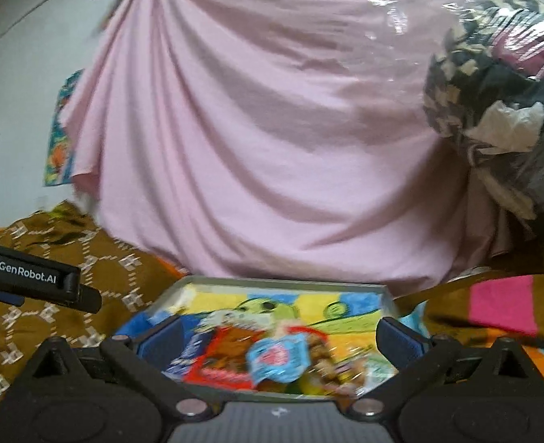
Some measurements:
closer to camera: the point at (134, 63) or the point at (415, 217)?

Going with the point at (415, 217).

closer to camera: the point at (336, 77) or the point at (193, 348)?

Going with the point at (193, 348).

closer to camera: the point at (34, 342) or the point at (428, 116)?

Going with the point at (34, 342).

